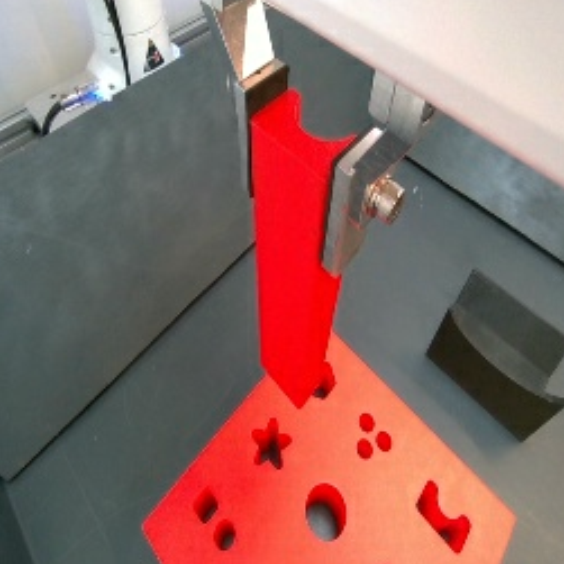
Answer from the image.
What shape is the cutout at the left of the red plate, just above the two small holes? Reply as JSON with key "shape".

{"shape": "star"}

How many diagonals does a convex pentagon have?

A convex pentagon has five diagonals.

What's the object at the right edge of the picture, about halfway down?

Dark block with a curved face

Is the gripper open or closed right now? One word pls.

Closed

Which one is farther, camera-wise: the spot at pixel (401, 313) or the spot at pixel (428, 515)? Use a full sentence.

From the camera's viewpoint, the farther of the spot at pixel (401, 313) and the spot at pixel (428, 515) is the spot at pixel (401, 313).

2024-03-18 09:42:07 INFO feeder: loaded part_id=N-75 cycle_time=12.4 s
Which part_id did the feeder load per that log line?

The feeder loaded part_id N-75.

